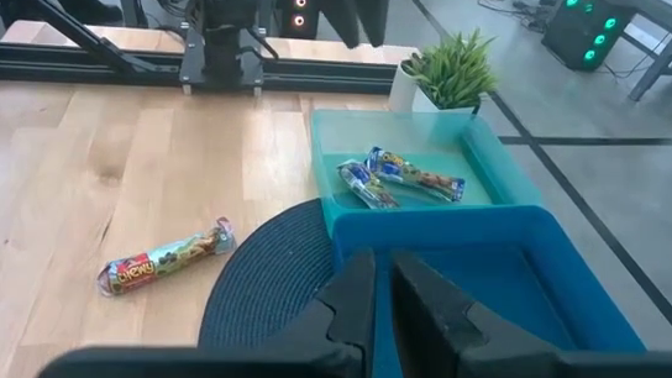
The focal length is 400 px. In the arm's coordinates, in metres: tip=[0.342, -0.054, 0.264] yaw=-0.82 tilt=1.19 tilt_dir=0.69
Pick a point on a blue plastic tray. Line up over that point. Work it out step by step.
Blue plastic tray: pixel (500, 250)
Going straight down, the gripper lands: below the image
Error right in the image ≈ 0.229 m
Error up in the image ≈ 0.262 m
Image right, in the arm's axes = (cos(yaw), sin(yaw)) = (cos(-0.82), sin(-0.82)) = (0.682, -0.731)
Image up, in the arm's axes = (-sin(yaw), cos(yaw)) = (0.731, 0.682)
Move = error right × image right + error up × image up = 0.229 × (0.682, -0.731) + 0.262 × (0.731, 0.682) = (0.348, 0.011) m
New position = tip + move = (0.342, -0.054) + (0.348, 0.011) = (0.690, -0.043) m
Distance to move = √(0.348² + 0.011²) = 0.348 m
Lined up to begin with (within 0.02 m)? 0.348 ≥ 0.02, so no
